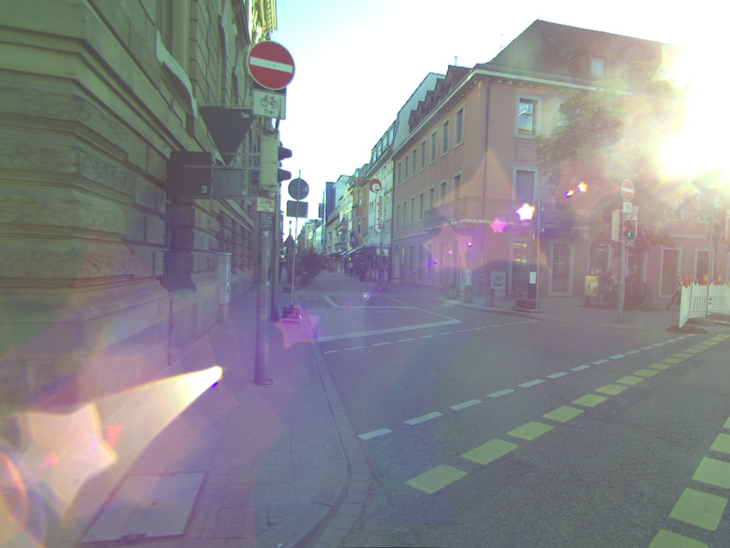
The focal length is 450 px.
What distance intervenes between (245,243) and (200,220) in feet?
46.4

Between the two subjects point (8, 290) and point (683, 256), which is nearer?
point (8, 290)

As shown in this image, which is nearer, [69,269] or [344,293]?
[69,269]

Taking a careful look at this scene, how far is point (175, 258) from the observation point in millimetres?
7936

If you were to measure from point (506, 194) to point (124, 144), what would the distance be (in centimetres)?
2114

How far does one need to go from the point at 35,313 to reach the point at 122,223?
1.48 m

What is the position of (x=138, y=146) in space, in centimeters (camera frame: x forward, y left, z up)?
(532, 256, 138)

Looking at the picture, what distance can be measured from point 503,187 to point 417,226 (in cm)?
1034

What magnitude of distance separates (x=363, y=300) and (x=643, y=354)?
42.1 ft

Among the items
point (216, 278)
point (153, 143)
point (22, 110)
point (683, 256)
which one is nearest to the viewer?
point (22, 110)

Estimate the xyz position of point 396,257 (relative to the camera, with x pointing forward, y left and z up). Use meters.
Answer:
(41.38, -2.99, 1.47)

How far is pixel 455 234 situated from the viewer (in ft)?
82.9

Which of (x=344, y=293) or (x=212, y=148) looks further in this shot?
(x=344, y=293)

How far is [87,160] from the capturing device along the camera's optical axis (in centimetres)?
392

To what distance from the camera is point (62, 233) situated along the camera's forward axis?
367 cm

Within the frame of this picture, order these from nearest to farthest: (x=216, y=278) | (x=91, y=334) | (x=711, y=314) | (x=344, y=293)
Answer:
(x=91, y=334) < (x=216, y=278) < (x=711, y=314) < (x=344, y=293)

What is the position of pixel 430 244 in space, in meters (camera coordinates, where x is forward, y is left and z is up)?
(29.75, -4.43, 1.90)

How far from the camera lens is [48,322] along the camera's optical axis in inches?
140

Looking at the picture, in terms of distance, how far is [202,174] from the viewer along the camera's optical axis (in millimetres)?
6103

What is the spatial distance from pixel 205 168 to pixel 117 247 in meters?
1.72

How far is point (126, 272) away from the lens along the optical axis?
197 inches

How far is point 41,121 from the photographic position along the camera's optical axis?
3.59 metres

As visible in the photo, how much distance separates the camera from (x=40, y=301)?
362cm
